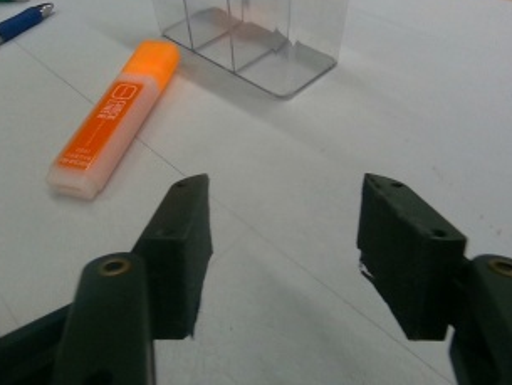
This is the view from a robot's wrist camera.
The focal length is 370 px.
### the orange highlighter, width
In m, please.
Approximately 0.027m

### Estimate the camera's range to the orange highlighter. In m, please.
Approximately 0.190m

